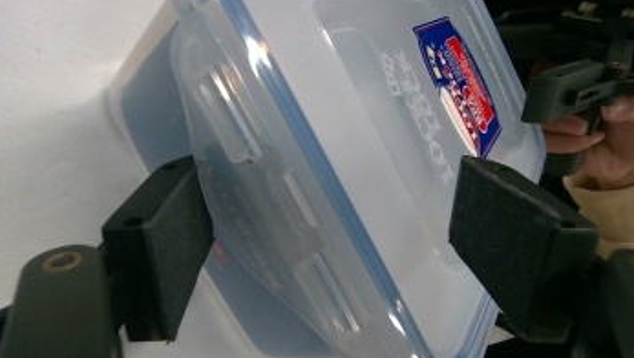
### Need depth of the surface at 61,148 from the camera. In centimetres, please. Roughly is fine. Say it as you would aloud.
eleven centimetres

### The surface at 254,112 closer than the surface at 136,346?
yep

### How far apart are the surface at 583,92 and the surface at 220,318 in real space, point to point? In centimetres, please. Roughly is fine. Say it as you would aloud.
twenty centimetres

